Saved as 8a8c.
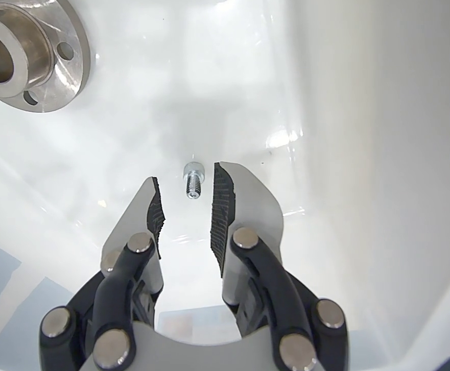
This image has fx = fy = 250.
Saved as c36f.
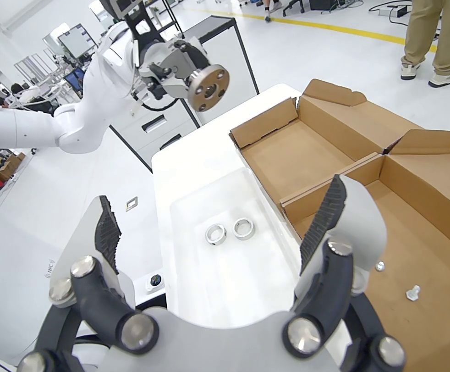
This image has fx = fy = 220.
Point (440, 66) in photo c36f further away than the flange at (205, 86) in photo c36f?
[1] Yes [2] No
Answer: [1] Yes
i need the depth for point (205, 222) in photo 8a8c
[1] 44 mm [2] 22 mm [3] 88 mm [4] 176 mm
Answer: [4] 176 mm
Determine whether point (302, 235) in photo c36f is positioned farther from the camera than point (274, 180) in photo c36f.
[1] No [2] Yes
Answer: [1] No
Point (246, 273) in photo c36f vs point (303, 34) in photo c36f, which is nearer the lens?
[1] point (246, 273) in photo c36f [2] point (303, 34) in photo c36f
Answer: [1] point (246, 273) in photo c36f
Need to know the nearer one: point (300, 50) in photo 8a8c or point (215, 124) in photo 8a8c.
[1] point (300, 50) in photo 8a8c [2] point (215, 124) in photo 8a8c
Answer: [1] point (300, 50) in photo 8a8c
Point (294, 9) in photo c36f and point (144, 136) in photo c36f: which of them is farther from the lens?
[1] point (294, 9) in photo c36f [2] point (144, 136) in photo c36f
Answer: [1] point (294, 9) in photo c36f
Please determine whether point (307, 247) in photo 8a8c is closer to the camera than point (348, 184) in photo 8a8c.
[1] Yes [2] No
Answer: [2] No
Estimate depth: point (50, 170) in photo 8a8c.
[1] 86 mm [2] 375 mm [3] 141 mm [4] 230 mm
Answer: [3] 141 mm
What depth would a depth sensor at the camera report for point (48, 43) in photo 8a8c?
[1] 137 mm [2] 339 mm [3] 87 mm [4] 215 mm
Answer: [3] 87 mm
